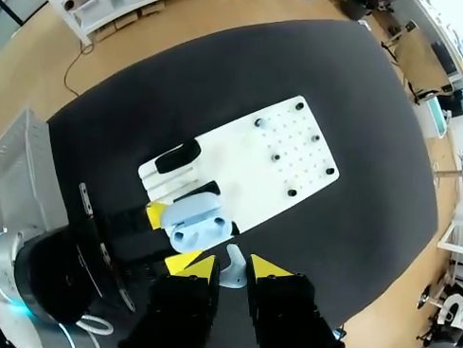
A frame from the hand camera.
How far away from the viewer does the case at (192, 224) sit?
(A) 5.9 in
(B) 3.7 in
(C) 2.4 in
(A) 5.9 in
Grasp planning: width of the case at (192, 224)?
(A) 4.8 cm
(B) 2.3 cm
(A) 4.8 cm
